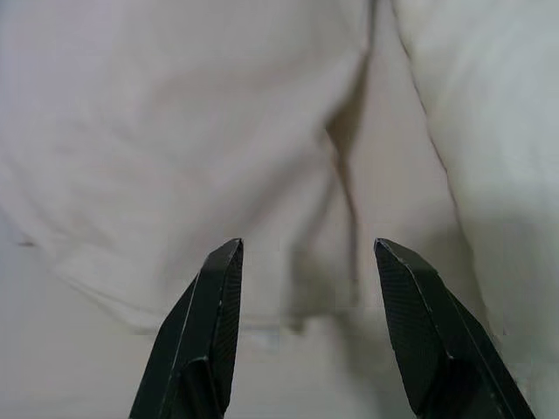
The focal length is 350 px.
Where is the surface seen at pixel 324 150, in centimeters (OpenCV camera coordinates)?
(2.3, -2.9, 18.6)

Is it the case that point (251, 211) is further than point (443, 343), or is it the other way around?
point (251, 211)

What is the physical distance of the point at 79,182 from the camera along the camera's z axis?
0.581 feet

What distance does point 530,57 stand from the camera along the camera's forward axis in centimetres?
16.2

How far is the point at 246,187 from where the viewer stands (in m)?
0.159

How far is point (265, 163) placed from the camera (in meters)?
0.163

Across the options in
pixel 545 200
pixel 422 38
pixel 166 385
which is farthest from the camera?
pixel 422 38

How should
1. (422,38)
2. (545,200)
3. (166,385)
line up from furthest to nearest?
(422,38)
(545,200)
(166,385)

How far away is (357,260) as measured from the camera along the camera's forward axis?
19.3 centimetres

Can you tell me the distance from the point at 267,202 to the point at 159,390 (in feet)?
0.348

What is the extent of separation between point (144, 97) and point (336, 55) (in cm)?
11.7

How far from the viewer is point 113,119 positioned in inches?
6.70

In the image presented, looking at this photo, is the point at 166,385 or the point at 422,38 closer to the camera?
the point at 166,385

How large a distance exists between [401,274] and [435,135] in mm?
122

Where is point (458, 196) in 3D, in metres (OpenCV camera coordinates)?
(0.086, -0.004, 0.169)

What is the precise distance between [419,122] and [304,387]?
0.161 meters

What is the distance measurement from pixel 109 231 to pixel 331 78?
0.487ft

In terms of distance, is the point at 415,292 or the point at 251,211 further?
the point at 251,211

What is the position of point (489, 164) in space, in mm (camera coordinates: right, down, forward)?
(92, -18, 155)

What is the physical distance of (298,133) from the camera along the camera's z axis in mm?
177

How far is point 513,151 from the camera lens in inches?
5.93

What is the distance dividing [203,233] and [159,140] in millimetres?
50

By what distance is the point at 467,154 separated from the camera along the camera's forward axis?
0.539 ft
